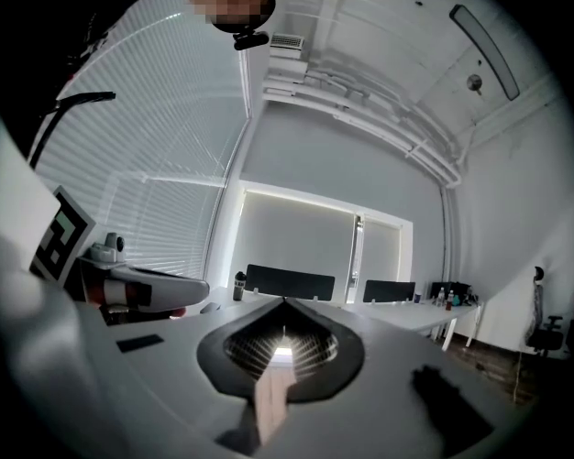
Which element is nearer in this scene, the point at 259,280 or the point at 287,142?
the point at 259,280

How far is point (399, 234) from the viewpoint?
1606 mm

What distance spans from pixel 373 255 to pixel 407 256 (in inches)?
20.22

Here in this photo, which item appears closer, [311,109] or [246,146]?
[246,146]

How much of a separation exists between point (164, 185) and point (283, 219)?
109.1 centimetres

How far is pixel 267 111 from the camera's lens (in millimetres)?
1491

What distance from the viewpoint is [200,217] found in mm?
801

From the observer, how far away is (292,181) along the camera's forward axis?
134.8 centimetres

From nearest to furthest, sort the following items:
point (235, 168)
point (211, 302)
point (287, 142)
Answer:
point (211, 302) → point (235, 168) → point (287, 142)

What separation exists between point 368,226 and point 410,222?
627 mm

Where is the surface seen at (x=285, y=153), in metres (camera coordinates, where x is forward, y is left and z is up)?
(1.404, 0.016, 0.836)

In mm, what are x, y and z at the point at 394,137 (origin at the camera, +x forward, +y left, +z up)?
(1310, -1383, 1182)

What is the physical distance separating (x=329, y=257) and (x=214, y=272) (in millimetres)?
1130

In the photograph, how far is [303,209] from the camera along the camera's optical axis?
1.474 m

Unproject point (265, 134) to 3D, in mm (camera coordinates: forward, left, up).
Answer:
(1422, 253, 1118)

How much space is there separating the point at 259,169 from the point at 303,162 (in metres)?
0.480

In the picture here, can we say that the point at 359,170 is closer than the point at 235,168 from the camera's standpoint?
No

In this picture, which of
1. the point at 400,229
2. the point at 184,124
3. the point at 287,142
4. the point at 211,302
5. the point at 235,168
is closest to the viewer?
the point at 184,124

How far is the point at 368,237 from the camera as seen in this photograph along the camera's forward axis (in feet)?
5.024

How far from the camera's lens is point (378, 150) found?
1.586 metres

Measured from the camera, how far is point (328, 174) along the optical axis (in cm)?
141.5

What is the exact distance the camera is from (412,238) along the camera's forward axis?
1.421m

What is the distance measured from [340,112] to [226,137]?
1.300 metres
